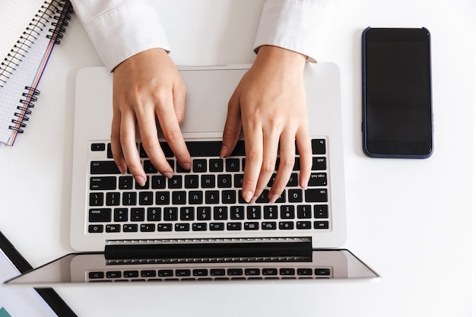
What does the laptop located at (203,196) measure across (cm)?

31.6 cm

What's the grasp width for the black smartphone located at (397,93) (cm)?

8.3 cm

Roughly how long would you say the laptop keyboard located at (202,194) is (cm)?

27.9 cm

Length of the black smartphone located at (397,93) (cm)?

15.5 cm

